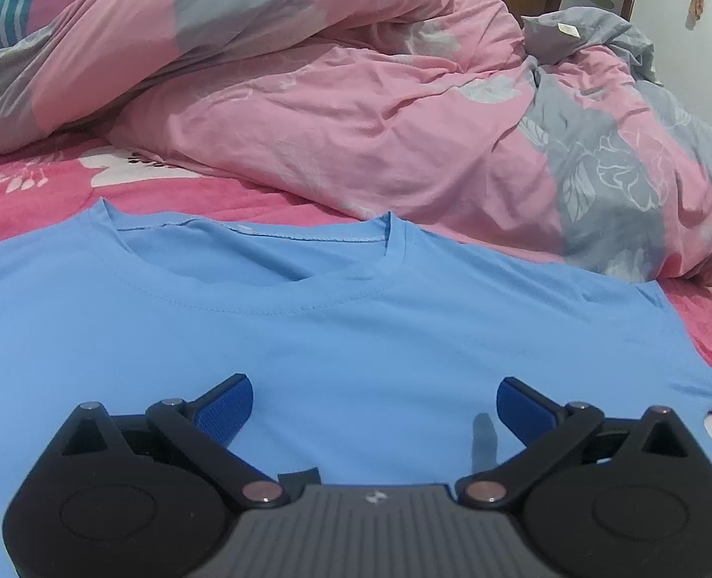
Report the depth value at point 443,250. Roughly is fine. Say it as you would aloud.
Twenty-six centimetres.

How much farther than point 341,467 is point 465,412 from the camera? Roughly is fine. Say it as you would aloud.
Three centimetres.

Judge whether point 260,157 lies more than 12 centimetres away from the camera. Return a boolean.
True

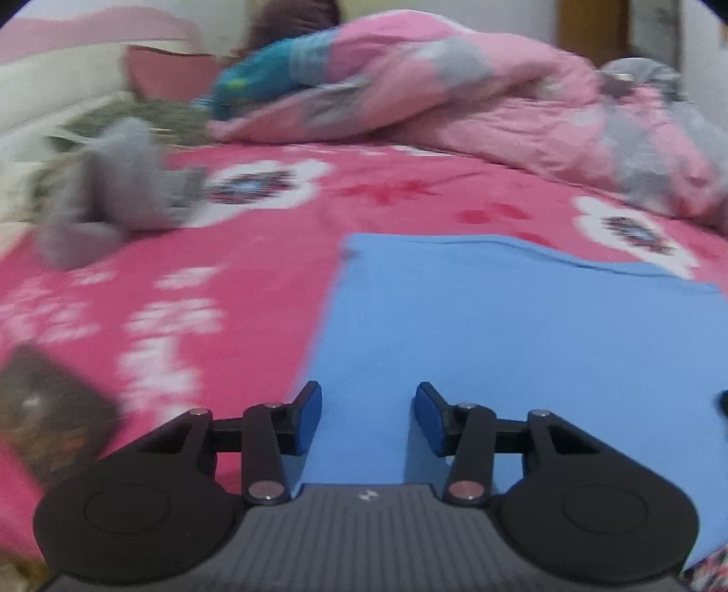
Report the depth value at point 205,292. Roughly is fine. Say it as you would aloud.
Twenty-four centimetres.

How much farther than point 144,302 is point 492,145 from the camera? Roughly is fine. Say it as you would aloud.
Thirty-five centimetres.

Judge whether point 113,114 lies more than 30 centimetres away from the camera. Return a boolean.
True

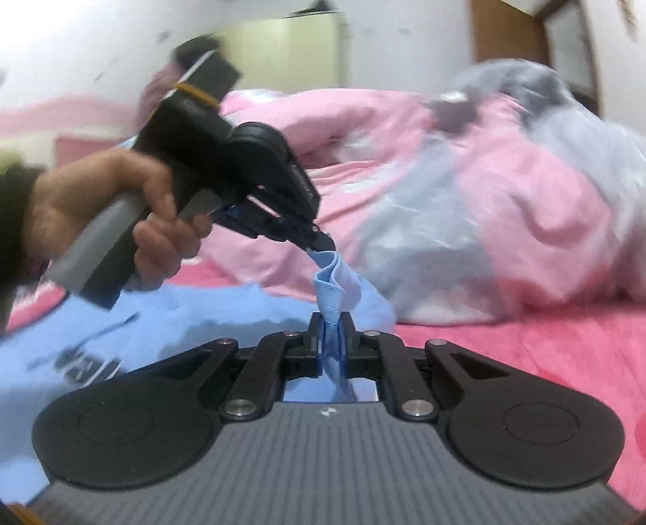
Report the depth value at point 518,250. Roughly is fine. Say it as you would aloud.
Twenty-nine centimetres.

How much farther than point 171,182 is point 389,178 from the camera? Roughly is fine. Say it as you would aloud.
Thirty-one centimetres.

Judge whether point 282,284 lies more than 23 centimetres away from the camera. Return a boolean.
True

